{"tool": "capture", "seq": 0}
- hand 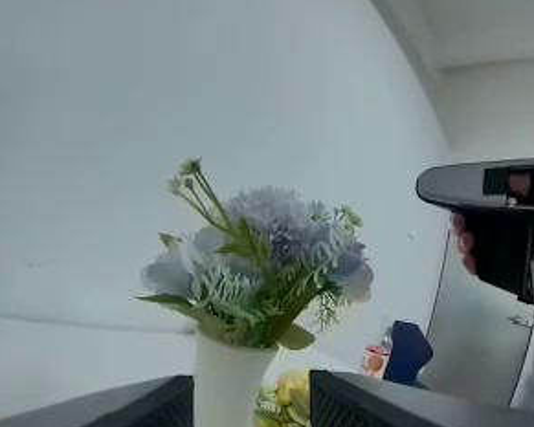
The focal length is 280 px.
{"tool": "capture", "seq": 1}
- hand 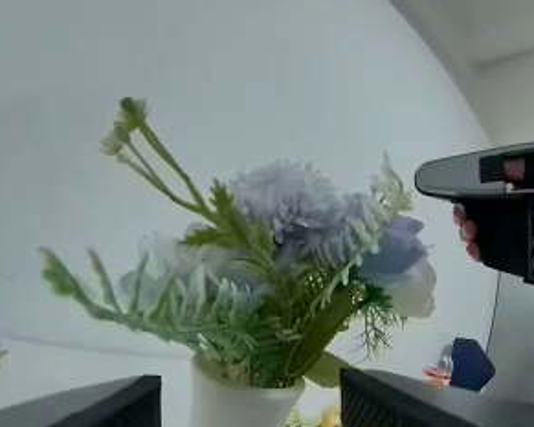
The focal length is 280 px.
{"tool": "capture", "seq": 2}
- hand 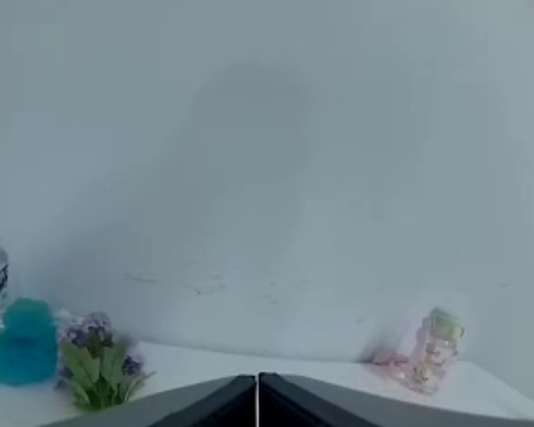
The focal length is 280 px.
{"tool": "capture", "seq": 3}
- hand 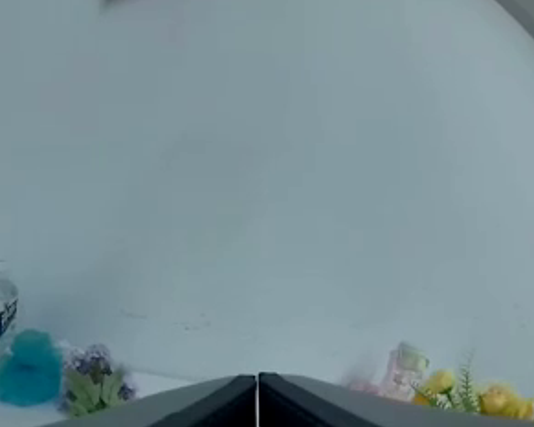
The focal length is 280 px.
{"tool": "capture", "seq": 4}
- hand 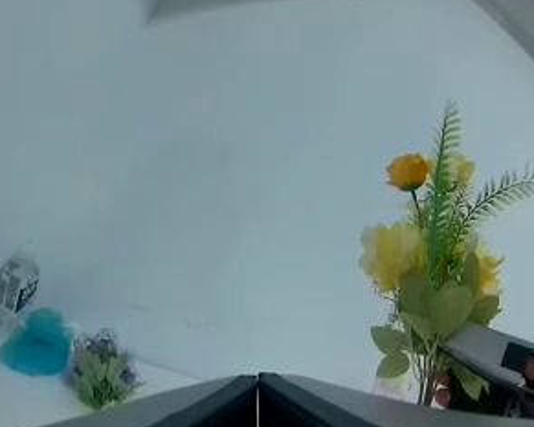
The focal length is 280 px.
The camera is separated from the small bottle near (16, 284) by 38.6cm.
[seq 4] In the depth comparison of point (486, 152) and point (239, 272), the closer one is point (239, 272).
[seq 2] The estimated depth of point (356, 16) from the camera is 56.2cm.
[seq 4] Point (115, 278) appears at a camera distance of 56.9cm.
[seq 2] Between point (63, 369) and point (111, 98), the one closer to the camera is point (63, 369).
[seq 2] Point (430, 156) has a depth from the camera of 61.7cm.
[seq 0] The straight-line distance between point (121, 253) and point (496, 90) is 346.4cm.
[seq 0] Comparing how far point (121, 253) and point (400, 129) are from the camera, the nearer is point (121, 253).
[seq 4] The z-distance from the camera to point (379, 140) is 75.8cm.
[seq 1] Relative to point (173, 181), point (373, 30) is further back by 51.8cm.
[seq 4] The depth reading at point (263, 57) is 70.6cm.
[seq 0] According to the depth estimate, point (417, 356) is 161.5cm from the camera.
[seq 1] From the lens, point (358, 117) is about 101.1cm away.
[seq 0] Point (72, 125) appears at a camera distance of 50.2cm.
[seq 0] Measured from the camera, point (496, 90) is 230.0cm away.
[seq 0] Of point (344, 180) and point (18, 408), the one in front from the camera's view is point (18, 408).
